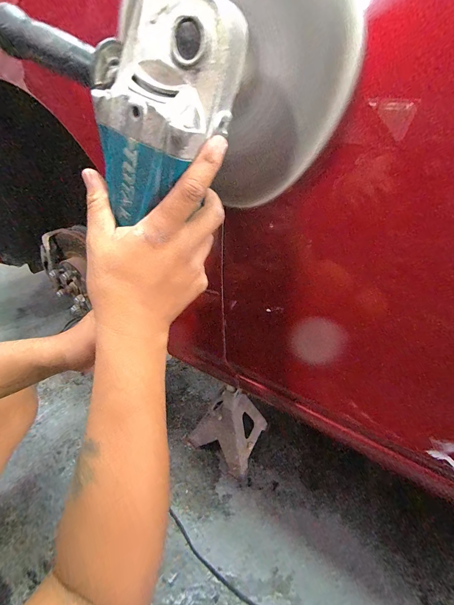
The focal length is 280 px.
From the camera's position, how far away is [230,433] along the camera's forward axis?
29.15 inches

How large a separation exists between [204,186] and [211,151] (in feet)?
0.084

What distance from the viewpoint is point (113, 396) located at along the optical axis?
230mm

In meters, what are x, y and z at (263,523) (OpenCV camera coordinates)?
(0.085, 0.519, 0.652)

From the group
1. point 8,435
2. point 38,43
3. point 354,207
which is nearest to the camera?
point 38,43

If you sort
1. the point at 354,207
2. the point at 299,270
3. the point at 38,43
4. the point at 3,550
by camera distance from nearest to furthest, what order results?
the point at 38,43 → the point at 354,207 → the point at 299,270 → the point at 3,550

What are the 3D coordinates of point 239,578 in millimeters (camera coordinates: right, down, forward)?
(26, 562, 563)

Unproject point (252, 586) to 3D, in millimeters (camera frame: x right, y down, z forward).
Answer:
(50, 568, 555)

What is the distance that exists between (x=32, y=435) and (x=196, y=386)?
1.613 ft

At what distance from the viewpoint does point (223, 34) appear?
0.182 metres

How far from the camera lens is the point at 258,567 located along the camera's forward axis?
1.897ft

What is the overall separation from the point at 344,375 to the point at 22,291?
5.091 ft

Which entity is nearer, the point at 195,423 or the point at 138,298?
the point at 138,298

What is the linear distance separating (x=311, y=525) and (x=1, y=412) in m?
0.720

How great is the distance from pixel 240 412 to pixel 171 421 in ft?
0.727

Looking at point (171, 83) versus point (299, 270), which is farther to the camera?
point (299, 270)

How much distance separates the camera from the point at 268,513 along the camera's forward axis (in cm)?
67.5

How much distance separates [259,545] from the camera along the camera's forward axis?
2.010ft

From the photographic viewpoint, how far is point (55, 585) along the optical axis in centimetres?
21.9

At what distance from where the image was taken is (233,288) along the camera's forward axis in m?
0.498

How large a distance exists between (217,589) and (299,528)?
222 mm

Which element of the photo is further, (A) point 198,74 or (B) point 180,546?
(B) point 180,546

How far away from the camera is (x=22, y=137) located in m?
0.764
